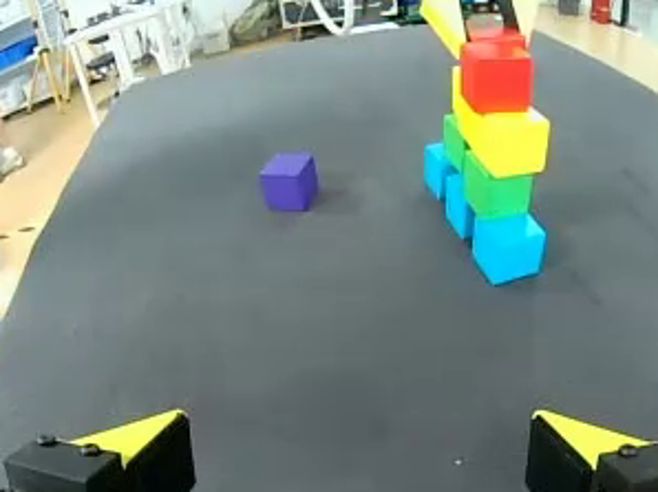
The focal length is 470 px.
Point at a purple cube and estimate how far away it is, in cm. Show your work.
Position in the image: (290, 173)
Endpoints: (289, 153), (289, 210)
Apparent size = 210 - 153 = 57 px
Real size: about 4.1 cm
Distance from the camera = focal length * real size / apparent size = 470 * 4.1 / 57 = 33.8 cm
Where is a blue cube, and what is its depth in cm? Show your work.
Position in the image: (506, 248)
Endpoints: (473, 249), (544, 249)
Apparent size = 544 - 473 = 71 px
Real size: about 4.0 cm
Distance from the camera = focal length * real size / apparent size = 470 * 4.0 / 71 = 26.5 cm
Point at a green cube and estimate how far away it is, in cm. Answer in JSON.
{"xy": [491, 195], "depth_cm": 24.1}
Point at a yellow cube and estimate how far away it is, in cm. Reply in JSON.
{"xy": [506, 140], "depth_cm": 22.0}
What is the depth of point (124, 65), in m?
2.339
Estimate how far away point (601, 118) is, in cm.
41.9
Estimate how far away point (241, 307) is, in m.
0.257
